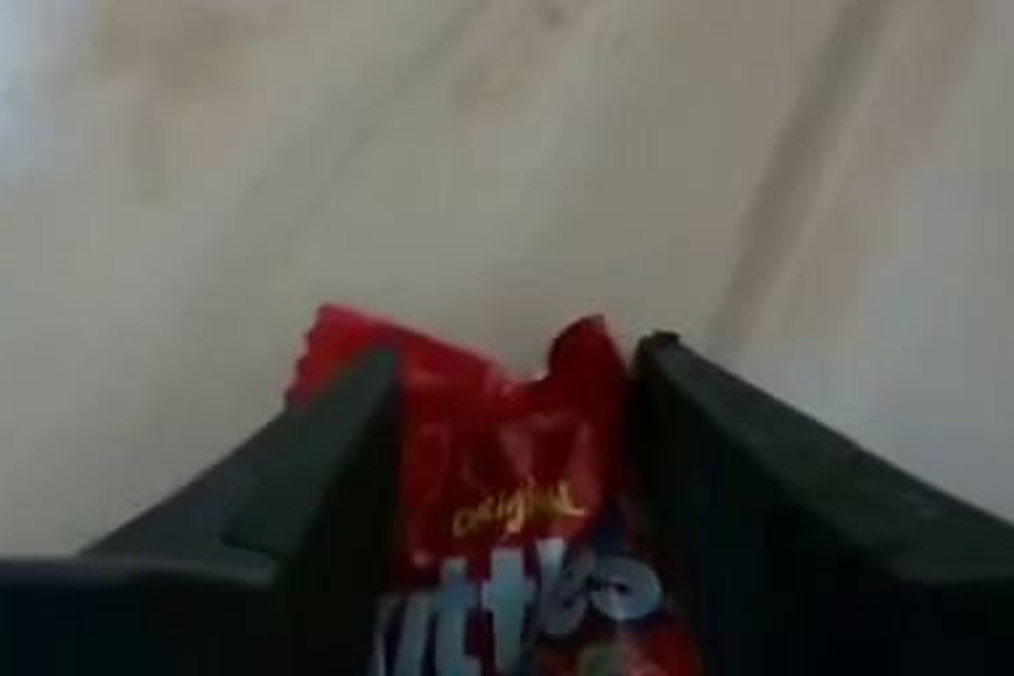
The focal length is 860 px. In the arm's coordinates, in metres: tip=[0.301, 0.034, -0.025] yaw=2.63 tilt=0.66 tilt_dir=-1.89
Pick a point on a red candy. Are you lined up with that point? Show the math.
Red candy: at (503, 516)
Spot straight below the gripper: (522, 380)
Offset right in the picture ≈ -0.002 m
Offset up in the picture ≈ -0.016 m
Picture right, in the arm's axes = (cos(yaw), sin(yaw)) = (cos(2.63), sin(2.63)) = (-0.872, 0.490)
Picture up, in the arm's axes = (-sin(yaw), cos(yaw)) = (-0.490, -0.872)
Move = offset right × picture right + offset up × picture up = -0.002 × (-0.872, 0.490) + (-0.016) × (-0.490, -0.872) = (0.010, 0.013) m
Target = tip + move = (0.301, 0.034) + (0.010, 0.013) = (0.311, 0.047) m
Length of the move = √(0.010² + 0.013²) = 0.016 m
Lined up (within 0.02 m)? 0.016 < 0.02, so yes
